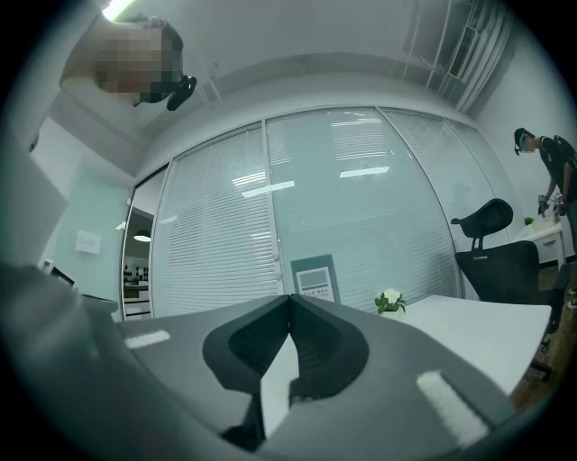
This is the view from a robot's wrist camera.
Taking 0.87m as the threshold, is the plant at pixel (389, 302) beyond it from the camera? No.
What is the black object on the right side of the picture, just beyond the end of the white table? It is a black office chair with a headrest.
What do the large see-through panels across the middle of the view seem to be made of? Glass
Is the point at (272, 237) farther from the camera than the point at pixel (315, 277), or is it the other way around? The point at (272, 237).
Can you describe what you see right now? Your dark gripper is in the foreground of an office-like room with a white table, a small plant with white flowers, a partition with blinds, a person at the upper left, and another person in a cap standing on the right.
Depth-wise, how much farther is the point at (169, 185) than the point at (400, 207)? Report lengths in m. 0.420m.
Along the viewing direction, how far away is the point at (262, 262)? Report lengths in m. 0.696m.
